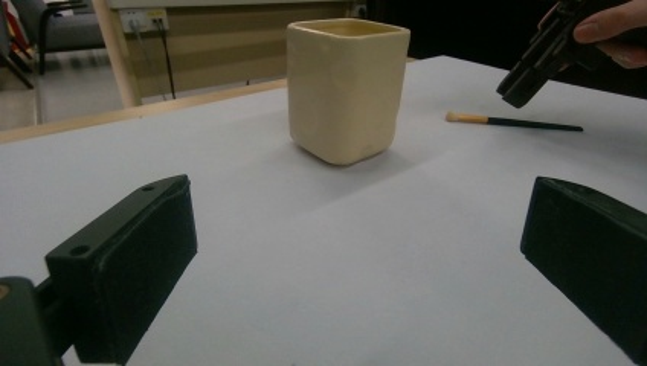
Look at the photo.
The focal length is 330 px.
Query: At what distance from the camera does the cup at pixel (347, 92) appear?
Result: 10.1 in
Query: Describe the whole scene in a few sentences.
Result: A cream-coloured cup with rounded square sides stands on a white tabletop, with a thin black brush with a tan end lying to its right. The two dark jaws of a gripper show at the left and right edges, and at the upper right a hand is by a dark object that looks like another gripper or tool. Behind the table are a chair and a wall outlet with cables plugged in.
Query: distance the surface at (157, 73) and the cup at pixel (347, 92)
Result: 58.5 in
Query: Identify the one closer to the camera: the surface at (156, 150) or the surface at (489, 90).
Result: the surface at (156, 150)
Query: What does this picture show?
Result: It shows a gripper's view of a white table with a cream cup and a thin brush on it, while a hand and a dark tool-like object reach in from the right.
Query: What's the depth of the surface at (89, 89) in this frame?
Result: 102.8 in
